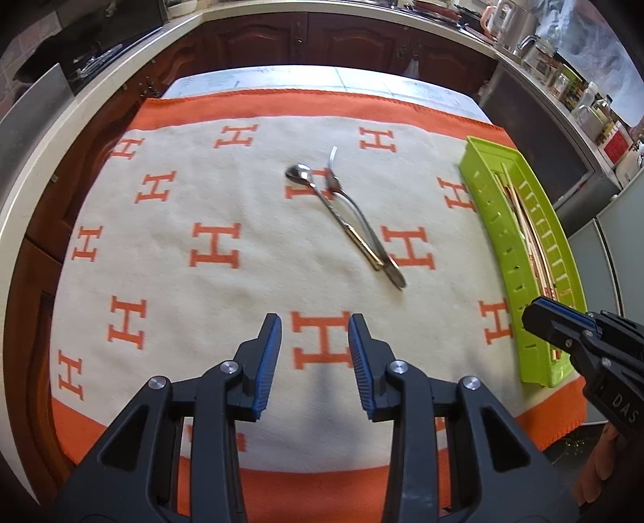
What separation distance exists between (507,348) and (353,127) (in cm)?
29.9

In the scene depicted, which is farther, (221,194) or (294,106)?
(294,106)

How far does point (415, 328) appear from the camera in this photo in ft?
0.581

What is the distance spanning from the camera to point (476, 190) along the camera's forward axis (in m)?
0.239

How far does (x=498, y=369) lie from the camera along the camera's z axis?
0.529 ft

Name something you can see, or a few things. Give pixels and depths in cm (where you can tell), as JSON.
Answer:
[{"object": "fork", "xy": [388, 263], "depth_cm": 19.4}, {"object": "green tray", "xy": [483, 188], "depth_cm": 22.5}, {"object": "counter", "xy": [569, 115]}, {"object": "metal spoon", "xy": [322, 193], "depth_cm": 22.6}]

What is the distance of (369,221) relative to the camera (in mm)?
216

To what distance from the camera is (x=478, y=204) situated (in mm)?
238

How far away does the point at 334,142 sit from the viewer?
0.260 metres

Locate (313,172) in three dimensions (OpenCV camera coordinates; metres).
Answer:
(-0.002, -0.079, 0.237)

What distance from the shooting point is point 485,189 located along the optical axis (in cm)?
22.0

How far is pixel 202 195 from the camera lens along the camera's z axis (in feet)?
0.716

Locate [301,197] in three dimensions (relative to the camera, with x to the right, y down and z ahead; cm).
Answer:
(-1.3, -5.1, 22.3)

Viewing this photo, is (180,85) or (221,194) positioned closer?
(221,194)

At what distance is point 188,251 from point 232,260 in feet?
0.140

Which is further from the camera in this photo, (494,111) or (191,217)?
(494,111)

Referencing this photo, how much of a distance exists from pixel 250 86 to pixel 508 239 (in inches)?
16.36

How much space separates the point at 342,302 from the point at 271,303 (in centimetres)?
5.3
